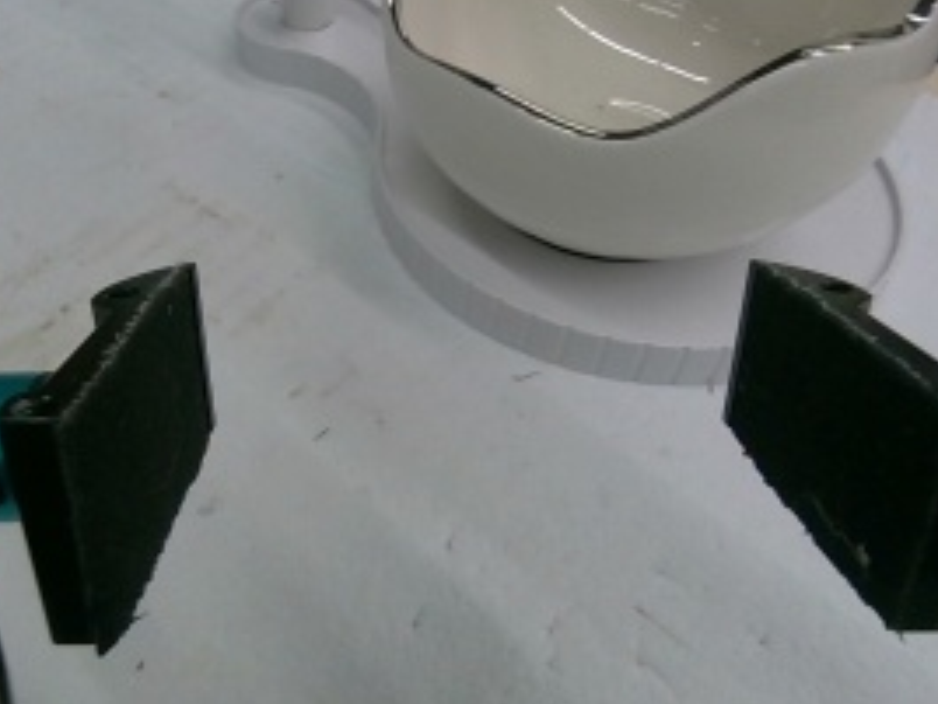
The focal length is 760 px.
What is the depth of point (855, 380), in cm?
8.6
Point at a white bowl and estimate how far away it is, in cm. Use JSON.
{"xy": [659, 82], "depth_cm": 23.6}
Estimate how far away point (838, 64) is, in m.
0.144
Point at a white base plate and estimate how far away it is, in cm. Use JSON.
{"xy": [624, 320], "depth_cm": 20.2}
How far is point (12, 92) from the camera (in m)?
0.288
